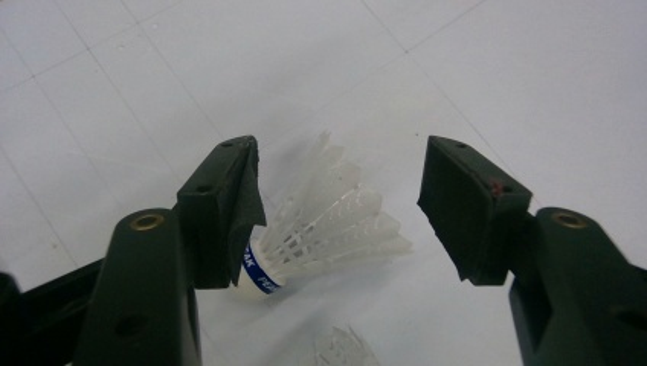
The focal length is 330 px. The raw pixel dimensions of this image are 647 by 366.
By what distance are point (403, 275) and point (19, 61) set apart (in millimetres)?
230

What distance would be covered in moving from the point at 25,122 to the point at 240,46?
11.7 cm

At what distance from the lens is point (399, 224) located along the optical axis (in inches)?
6.71

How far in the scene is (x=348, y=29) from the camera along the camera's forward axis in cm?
19.9

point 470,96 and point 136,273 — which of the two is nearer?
point 136,273

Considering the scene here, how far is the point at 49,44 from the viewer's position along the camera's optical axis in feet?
0.583

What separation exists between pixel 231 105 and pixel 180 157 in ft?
0.126

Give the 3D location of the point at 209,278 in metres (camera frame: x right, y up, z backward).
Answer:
(-0.028, -0.024, -0.082)

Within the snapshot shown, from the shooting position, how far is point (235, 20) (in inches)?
7.60

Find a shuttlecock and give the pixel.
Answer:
(319, 232)

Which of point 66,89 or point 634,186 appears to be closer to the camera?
point 66,89

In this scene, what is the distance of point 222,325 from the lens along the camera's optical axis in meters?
0.153

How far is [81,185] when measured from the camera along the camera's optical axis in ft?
0.533

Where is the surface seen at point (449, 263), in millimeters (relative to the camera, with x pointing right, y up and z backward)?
(66, -42, -171)

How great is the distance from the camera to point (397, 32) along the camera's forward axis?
202 mm

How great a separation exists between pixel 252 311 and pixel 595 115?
0.232m

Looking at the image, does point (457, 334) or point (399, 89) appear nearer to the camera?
point (457, 334)

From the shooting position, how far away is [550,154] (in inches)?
7.59
